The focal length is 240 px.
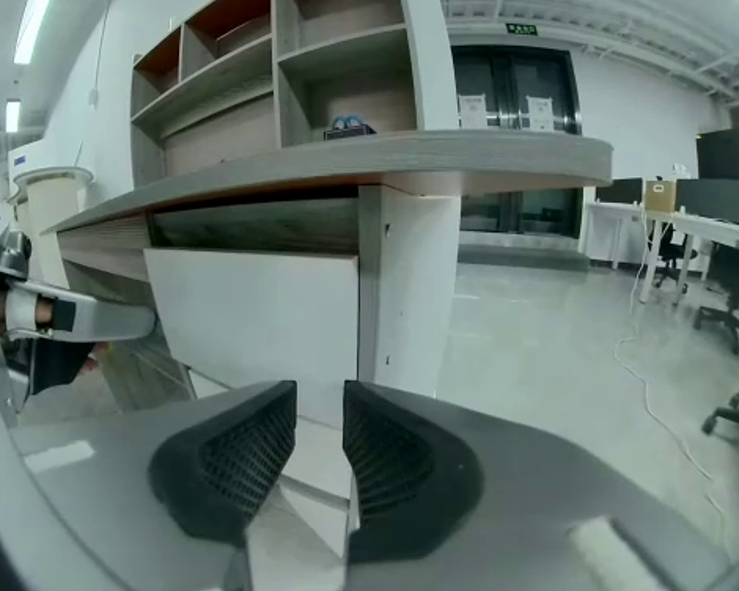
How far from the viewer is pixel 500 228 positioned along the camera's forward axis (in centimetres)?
282.6

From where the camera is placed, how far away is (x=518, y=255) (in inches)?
101.23

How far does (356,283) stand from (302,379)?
78 millimetres

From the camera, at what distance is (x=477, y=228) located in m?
2.900

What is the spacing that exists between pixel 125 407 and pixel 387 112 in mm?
1177

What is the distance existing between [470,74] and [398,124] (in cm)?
310.0

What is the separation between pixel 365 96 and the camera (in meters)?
0.407

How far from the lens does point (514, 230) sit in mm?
2788

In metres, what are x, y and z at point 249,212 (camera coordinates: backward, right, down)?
(-0.132, -0.076, -0.053)

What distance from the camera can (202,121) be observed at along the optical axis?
487 millimetres

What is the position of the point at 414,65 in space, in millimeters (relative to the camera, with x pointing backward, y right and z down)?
(-272, 88, -344)

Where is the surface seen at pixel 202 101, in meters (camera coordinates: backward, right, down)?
(-0.434, -0.456, -0.558)

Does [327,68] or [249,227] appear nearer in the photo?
[249,227]

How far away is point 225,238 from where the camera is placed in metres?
0.150

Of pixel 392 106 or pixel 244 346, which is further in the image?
pixel 392 106

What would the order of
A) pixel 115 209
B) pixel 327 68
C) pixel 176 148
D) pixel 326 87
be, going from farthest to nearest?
pixel 176 148
pixel 326 87
pixel 327 68
pixel 115 209

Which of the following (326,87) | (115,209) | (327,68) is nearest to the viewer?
(115,209)

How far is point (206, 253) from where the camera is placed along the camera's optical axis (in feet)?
0.430

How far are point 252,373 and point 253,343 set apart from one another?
0.030m

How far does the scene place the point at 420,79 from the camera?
28.0cm

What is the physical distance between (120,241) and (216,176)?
0.777 ft

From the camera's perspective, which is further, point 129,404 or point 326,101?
point 129,404

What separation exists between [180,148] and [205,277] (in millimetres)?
792
